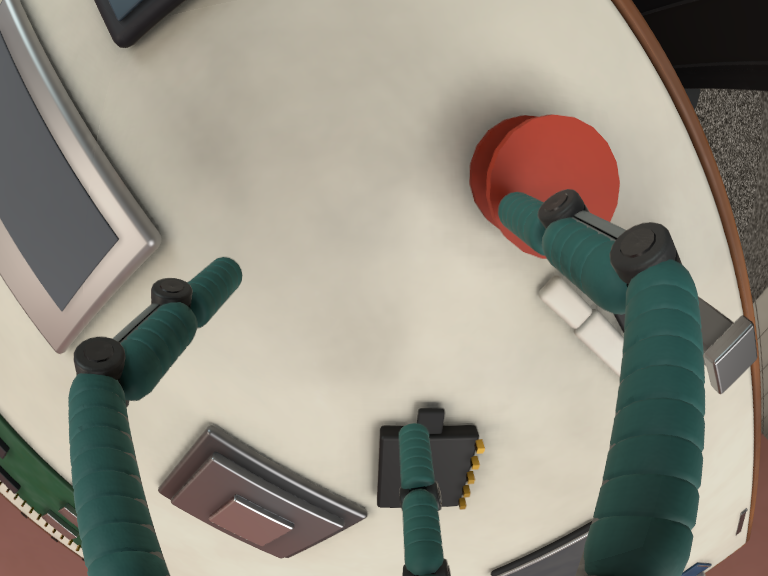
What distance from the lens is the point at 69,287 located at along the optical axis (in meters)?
0.20

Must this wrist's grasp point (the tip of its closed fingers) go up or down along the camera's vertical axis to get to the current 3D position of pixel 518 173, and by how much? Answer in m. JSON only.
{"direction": "up", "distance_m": 0.061}

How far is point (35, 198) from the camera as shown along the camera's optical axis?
0.17m

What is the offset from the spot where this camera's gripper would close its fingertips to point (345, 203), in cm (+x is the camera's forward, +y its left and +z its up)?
(2.9, 2.0, 5.7)

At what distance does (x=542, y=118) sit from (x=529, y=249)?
0.06m

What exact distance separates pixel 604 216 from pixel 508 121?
0.217 ft

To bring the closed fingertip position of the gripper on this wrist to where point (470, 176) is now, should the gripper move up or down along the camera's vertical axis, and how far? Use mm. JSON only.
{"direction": "up", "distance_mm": 70}

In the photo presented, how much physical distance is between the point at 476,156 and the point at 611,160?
67mm

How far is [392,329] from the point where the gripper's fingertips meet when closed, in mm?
61

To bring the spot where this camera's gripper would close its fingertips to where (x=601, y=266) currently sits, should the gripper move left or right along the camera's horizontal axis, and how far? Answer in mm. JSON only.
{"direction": "right", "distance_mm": 47}

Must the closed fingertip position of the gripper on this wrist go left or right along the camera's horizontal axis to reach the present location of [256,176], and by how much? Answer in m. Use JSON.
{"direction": "left", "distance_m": 0.067}

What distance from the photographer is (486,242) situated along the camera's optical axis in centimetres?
20.4

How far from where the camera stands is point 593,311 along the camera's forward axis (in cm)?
21.7

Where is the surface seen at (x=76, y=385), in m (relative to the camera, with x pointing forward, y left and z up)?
(0.069, 0.074, -0.023)

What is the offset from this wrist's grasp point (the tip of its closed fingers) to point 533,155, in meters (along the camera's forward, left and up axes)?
(-0.020, -0.063, 0.069)

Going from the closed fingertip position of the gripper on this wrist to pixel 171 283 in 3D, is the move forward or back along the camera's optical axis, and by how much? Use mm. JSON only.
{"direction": "back", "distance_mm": 49}

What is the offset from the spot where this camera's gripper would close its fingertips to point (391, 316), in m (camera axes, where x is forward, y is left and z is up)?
(0.056, -0.004, -0.004)

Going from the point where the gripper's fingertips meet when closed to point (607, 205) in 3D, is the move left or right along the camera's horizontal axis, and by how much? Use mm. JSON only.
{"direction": "right", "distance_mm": 104}

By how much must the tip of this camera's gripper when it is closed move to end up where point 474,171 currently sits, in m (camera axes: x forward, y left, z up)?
(0.016, -0.045, 0.071)

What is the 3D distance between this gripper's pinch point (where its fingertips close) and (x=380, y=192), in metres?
0.07
